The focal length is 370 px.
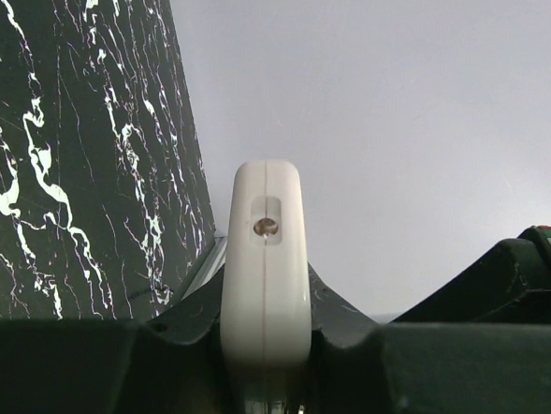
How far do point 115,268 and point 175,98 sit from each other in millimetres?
313

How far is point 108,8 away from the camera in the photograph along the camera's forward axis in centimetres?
38.9

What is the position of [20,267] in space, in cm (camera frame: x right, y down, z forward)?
(-16.6, 3.9, 23.2)

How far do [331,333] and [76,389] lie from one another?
0.163ft

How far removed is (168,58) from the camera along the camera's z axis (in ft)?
1.820

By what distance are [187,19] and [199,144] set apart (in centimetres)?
21.8

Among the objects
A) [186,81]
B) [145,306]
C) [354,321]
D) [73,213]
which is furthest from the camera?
[186,81]

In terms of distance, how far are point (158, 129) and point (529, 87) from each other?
63.5cm

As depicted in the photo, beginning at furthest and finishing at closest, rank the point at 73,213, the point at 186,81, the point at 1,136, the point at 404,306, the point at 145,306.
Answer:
the point at 404,306
the point at 186,81
the point at 145,306
the point at 73,213
the point at 1,136

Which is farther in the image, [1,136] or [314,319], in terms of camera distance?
[1,136]

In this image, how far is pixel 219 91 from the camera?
684mm

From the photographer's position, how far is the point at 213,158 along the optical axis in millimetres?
722

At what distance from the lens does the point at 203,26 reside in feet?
2.147

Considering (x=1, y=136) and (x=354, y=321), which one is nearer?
(x=354, y=321)

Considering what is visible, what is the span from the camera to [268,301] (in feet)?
0.231

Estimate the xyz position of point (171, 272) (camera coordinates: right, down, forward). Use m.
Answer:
(-0.135, 0.084, 0.469)

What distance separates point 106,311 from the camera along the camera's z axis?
0.318m

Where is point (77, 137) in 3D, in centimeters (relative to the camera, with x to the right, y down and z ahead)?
(-16.9, -6.0, 30.9)

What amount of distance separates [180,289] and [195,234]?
109 mm

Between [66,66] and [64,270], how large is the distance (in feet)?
0.563

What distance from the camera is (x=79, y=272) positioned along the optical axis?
0.289 m

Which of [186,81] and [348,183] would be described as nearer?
[186,81]

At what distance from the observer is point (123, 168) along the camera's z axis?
1.250 feet
